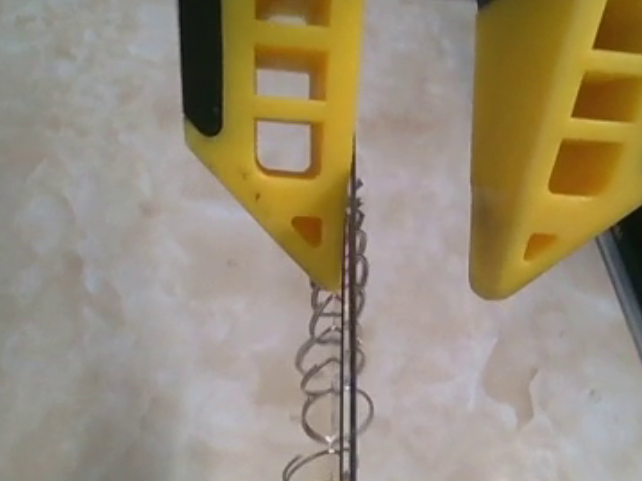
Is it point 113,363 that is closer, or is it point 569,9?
point 569,9

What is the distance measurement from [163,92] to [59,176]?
3.68 inches

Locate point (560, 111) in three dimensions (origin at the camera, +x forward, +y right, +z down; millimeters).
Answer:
(108, 37, -20)

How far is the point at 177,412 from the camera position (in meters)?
0.31

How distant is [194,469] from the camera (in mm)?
291

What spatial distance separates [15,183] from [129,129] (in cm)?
7.3

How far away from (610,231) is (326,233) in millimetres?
343

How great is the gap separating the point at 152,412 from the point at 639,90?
0.25 meters

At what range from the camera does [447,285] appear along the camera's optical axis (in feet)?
1.22

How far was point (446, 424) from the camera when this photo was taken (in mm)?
317

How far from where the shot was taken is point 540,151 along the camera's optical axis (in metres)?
0.11

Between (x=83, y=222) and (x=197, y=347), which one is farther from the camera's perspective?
(x=83, y=222)

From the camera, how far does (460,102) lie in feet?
1.57

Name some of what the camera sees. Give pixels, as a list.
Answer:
- keyring (354, 371)

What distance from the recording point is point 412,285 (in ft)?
1.21

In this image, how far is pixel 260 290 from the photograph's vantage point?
0.36 m

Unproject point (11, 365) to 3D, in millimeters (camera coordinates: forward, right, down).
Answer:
(314, -137, 56)

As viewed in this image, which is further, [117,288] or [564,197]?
[117,288]
